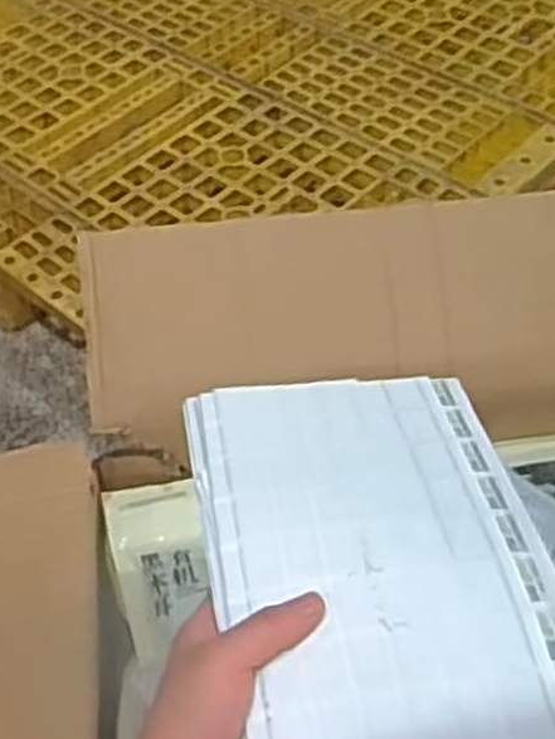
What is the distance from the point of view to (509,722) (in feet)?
1.490

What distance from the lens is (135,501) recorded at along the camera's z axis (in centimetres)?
75.9

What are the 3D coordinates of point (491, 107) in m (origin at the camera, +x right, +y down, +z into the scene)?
(0.310, -0.389, 1.506)

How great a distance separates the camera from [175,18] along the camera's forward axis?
168.1cm

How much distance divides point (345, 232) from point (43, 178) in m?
0.752

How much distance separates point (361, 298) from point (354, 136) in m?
0.748

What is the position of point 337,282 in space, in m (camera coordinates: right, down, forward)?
(0.043, -0.067, 0.758)

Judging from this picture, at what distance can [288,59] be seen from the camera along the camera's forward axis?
1.592 metres

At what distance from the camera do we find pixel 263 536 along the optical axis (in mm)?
508

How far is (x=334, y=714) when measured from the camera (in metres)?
0.463

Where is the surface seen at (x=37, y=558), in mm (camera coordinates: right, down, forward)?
(-165, 129, 668)

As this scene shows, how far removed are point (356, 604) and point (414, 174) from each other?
990 mm

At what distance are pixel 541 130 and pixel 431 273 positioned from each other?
0.814 metres

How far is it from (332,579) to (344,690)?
52 millimetres

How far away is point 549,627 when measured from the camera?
1.554 feet

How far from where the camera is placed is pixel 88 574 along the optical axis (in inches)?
26.11

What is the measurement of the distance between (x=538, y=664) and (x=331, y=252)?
37.2cm

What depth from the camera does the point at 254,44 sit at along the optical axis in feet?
5.331
